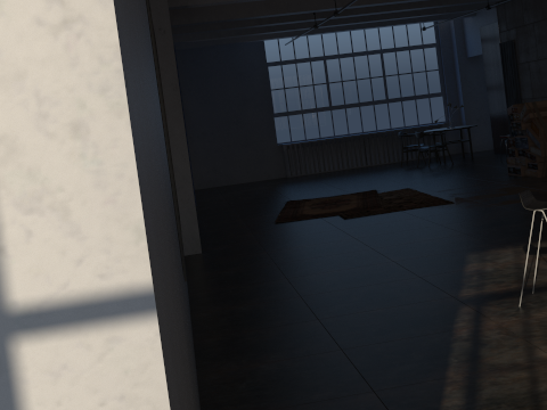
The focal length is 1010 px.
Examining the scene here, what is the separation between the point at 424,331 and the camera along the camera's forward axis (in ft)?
23.0

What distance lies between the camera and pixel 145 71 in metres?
2.99

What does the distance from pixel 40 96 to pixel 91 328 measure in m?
0.31

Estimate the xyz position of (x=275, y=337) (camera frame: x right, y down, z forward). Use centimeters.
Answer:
(2, 98, 754)

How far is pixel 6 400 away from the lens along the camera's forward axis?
53.1 inches

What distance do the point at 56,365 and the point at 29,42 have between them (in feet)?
1.37

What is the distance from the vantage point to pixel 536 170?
17026 millimetres

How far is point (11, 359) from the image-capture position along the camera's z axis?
1346 millimetres

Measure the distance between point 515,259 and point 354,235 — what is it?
3605 mm

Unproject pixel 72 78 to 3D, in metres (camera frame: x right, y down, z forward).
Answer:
(-0.26, -0.16, 1.33)

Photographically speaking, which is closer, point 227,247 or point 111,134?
point 111,134

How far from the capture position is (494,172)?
755 inches

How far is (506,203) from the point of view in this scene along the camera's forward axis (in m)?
13.9

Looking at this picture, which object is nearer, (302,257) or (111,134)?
(111,134)

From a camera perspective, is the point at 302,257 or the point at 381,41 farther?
the point at 381,41

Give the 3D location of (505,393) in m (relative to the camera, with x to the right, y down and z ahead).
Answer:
(1.24, 1.01, 5.34)

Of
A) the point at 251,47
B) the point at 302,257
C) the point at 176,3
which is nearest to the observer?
the point at 302,257

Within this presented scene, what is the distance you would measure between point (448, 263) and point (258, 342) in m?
2.85

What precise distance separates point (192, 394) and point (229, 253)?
920 centimetres

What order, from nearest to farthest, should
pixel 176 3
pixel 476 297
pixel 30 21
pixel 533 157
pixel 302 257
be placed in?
pixel 30 21 < pixel 476 297 < pixel 302 257 < pixel 176 3 < pixel 533 157

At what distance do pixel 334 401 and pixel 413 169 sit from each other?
1767cm

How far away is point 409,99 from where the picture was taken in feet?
86.9

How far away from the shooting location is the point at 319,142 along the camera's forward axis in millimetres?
26001
